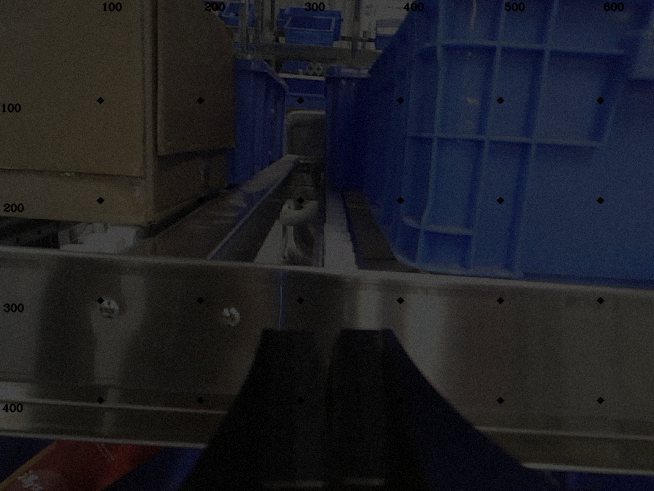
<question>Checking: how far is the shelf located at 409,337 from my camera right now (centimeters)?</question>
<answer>24.2 cm</answer>
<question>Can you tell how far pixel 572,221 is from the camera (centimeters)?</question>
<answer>29.7 cm</answer>
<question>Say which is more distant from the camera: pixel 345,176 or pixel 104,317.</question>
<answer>pixel 345,176</answer>
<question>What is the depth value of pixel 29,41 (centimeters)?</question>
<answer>34.9 cm</answer>
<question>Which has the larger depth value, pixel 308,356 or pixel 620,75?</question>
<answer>pixel 620,75</answer>
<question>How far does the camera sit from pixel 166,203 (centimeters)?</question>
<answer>41.1 cm</answer>
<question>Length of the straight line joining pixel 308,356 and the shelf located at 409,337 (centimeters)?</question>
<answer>15.2 cm</answer>
